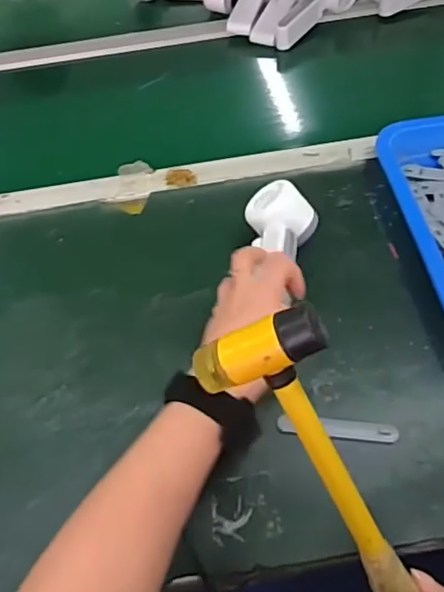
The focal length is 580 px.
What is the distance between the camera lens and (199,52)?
2.975ft

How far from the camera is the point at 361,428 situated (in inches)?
19.41

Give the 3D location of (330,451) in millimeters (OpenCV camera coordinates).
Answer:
(52, 74, 292)

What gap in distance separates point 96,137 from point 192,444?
70.1 centimetres

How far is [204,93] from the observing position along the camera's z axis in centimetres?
95.1

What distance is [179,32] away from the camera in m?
0.916

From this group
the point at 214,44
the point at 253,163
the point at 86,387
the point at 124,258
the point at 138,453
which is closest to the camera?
the point at 138,453

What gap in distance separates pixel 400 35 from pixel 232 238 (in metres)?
0.552

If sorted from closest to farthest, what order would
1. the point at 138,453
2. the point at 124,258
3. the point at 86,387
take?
the point at 138,453
the point at 86,387
the point at 124,258

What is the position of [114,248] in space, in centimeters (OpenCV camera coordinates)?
(-12.0, -5.6, 63.8)

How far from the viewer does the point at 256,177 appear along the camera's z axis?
658mm

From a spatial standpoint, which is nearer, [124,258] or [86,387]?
[86,387]

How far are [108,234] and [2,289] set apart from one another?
0.420ft

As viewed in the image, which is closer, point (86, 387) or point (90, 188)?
point (86, 387)

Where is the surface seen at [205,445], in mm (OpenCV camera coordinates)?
(-11, 95, 387)

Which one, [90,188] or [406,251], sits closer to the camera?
[406,251]

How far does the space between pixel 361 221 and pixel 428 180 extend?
8.7 centimetres

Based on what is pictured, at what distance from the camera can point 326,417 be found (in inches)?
19.71

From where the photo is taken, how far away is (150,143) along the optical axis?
975mm

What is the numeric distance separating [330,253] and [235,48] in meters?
0.491

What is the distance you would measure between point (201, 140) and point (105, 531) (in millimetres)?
766

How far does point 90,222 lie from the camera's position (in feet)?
2.149

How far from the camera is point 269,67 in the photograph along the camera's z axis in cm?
95.6
